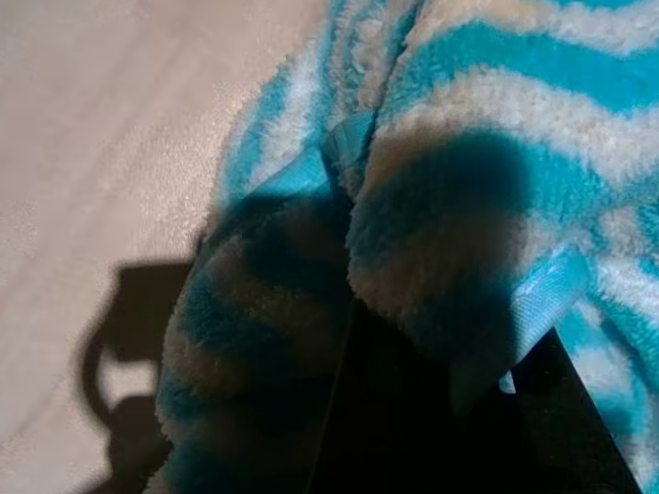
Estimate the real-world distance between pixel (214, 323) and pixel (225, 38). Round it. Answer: 4 inches
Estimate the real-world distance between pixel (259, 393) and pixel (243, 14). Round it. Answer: 4 inches
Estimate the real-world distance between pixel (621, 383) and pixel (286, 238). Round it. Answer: 3 inches
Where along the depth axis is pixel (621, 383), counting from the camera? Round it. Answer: 5 inches
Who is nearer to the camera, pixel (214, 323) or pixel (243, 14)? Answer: Pixel (214, 323)
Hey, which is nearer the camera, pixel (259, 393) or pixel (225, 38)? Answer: Pixel (259, 393)
